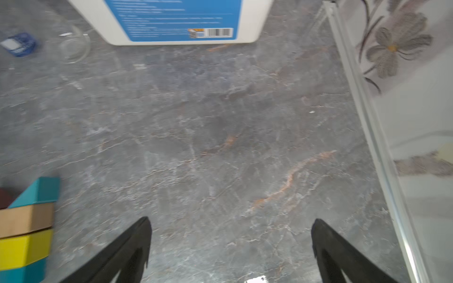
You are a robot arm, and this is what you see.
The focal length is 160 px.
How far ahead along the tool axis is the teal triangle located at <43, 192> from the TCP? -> about 88 millimetres
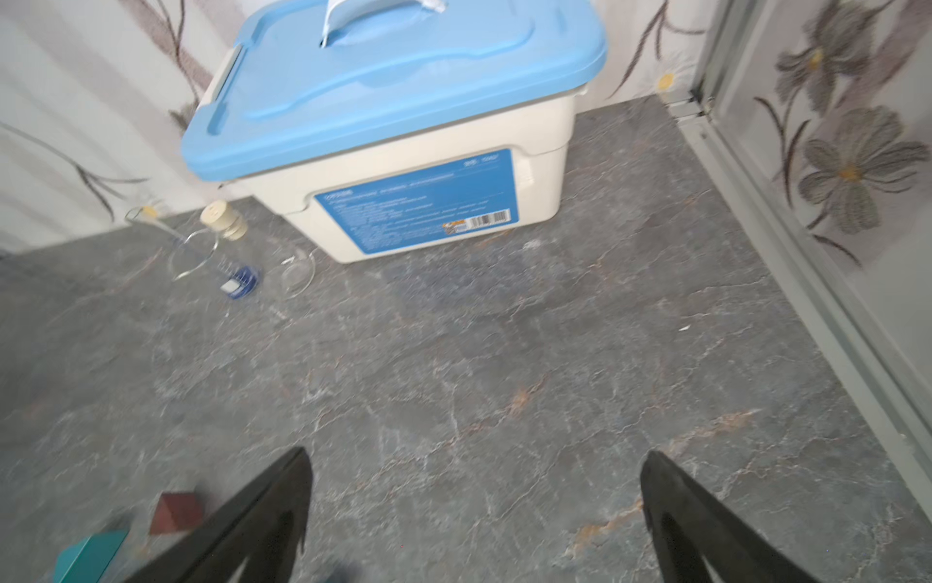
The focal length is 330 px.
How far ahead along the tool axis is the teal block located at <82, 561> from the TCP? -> about 93 millimetres
